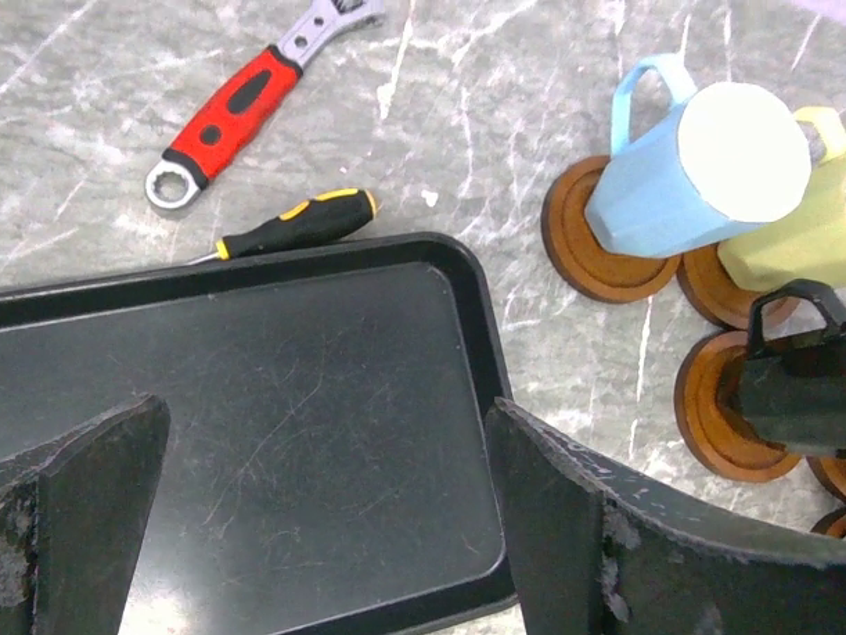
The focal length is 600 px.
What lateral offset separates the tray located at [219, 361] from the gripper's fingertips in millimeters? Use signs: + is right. -76
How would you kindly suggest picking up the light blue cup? Please grip it gently by its handle or around its sides, keeping it steady so it doesn't tip or knock the cup next to it.
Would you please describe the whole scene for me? A black tray lies on a grey, marble-patterned surface, with dark gripper fingers reaching in at the bottom of the view. Above the tray are a black and yellow screwdriver and a wrench with a red and black handle. On the right, light blue, yellow and black cups stand with brown wooden coasters.
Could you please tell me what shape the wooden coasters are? They are round.
